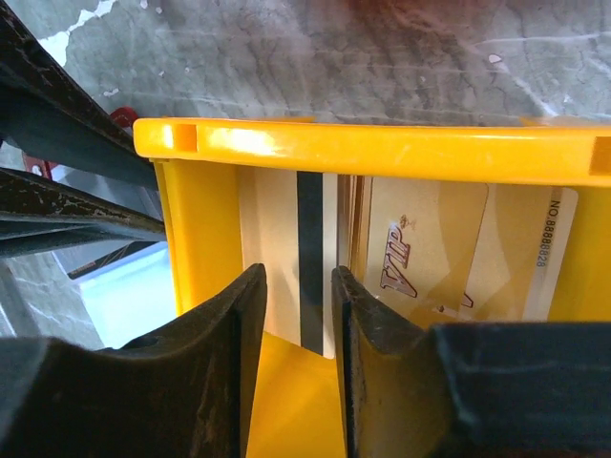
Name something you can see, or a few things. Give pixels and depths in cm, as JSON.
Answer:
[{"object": "pale credit card printed VIP", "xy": [420, 247], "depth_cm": 14.0}, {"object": "pale numbered card", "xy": [556, 259], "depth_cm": 12.1}]

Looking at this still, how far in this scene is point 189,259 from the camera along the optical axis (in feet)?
0.48

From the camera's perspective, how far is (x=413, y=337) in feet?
0.25

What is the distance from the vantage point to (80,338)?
0.872ft

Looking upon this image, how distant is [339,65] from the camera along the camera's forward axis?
150mm

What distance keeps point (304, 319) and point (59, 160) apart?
0.13 m

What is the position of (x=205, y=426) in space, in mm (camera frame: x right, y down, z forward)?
(-20, 38, 71)

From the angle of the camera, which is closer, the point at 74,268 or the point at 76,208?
the point at 76,208

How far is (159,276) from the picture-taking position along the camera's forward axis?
0.21 m

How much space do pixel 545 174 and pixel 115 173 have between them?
16.9 cm

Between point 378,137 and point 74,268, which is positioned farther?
point 74,268

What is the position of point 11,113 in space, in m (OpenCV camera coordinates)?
(-0.107, -0.040, 0.133)

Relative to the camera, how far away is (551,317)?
0.419 ft

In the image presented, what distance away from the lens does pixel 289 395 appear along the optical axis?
15.2 cm

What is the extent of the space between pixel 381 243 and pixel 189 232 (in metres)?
0.07

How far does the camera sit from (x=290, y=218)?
0.15 meters

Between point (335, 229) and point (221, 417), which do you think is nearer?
point (221, 417)

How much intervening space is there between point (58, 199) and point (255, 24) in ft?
0.34
